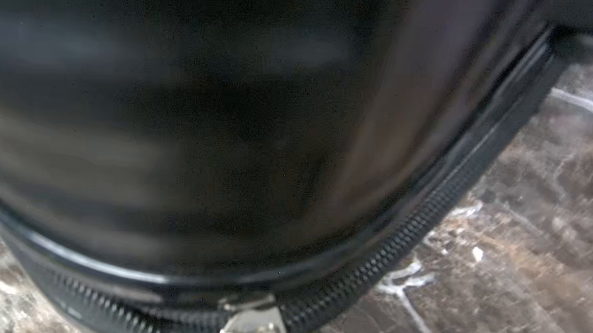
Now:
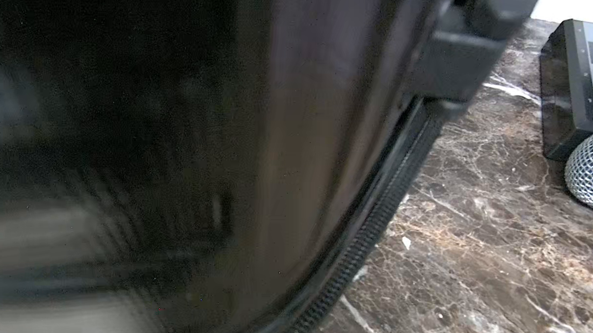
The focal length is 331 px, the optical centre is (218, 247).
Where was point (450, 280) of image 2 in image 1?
[525, 300]
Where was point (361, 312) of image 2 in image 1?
[425, 321]
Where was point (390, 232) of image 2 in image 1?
[460, 240]
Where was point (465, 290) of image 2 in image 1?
[541, 313]
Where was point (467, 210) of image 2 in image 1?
[546, 228]
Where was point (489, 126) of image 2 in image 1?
[573, 141]
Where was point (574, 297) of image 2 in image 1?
out of view
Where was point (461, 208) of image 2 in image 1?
[540, 225]
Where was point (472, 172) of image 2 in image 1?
[553, 189]
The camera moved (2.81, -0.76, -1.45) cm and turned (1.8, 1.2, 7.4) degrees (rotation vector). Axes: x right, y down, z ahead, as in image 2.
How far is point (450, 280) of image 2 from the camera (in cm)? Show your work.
Match in image 1: (525, 300)
Lens distortion: small
With the camera's turn undone = (525, 300) rotated by (-1.8, -1.2, -7.4) degrees = (518, 271)
Disparity in x = 518 - 450 = 68 px
Pixels from centre = 518 - 218 = 300 px
Depth = (focal length × move right - pixels from centre × move ahead) / disparity = (331 × 2.81 - 300 × (-1.45)) / 68 = (930.11 - (-435)) / 68 = 1365.11 / 68 = 20.1 cm
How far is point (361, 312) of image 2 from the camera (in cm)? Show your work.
Match in image 1: (425, 321)
Lens distortion: small
With the camera's turn undone = (425, 321) rotated by (-1.8, -1.2, -7.4) degrees = (425, 304)
Disparity in x = 425 - 361 = 64 px
Pixels from centre = 425 - 218 = 207 px
Depth = (focal length × move right - pixels from centre × move ahead) / disparity = (331 × 2.81 - 207 × (-1.45)) / 64 = (930.11 - (-300.15)) / 64 = 1230.26 / 64 = 19.2 cm
